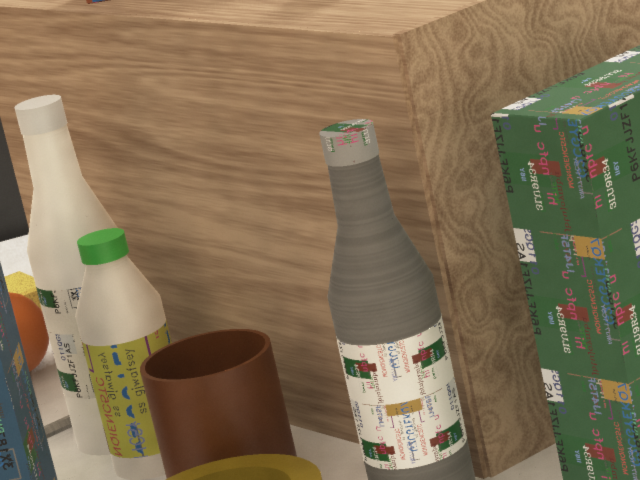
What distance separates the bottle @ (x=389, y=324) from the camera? I'd estimate 1.39 m.
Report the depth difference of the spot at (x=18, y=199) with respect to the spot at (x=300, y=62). By about 0.71 m.
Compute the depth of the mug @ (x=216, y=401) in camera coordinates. Looks like 1.47 m.
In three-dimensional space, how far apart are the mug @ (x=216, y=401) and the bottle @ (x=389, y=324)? Somewhere around 0.14 m.
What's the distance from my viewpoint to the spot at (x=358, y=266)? Looks like 1.39 m.
